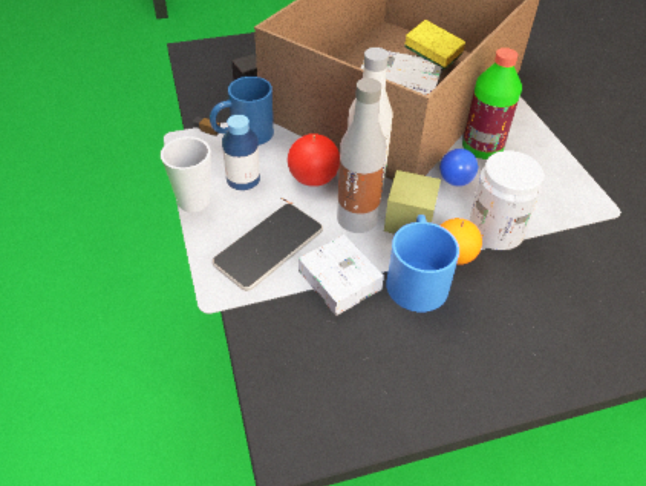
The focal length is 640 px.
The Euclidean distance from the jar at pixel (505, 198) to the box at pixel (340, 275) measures 232 mm.
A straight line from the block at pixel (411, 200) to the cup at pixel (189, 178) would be 303 mm long.
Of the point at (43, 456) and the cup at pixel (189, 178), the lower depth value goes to the cup at pixel (189, 178).
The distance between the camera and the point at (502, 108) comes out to 935 mm.
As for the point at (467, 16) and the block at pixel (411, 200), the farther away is the point at (467, 16).
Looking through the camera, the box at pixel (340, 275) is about 815 mm away.
